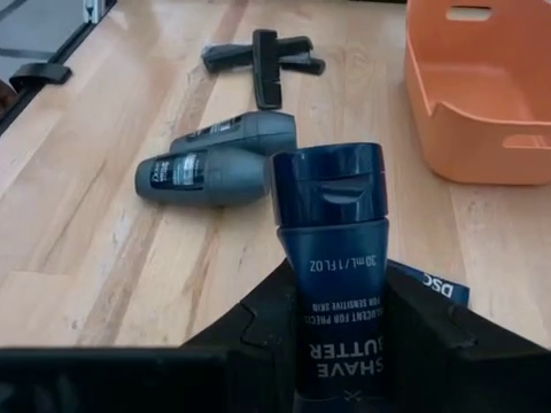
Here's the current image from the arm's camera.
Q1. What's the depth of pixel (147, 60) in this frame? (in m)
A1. 0.432

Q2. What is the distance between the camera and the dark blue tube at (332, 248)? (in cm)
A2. 8.1

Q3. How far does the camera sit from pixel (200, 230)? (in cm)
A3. 28.7

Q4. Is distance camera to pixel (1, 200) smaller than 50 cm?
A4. Yes

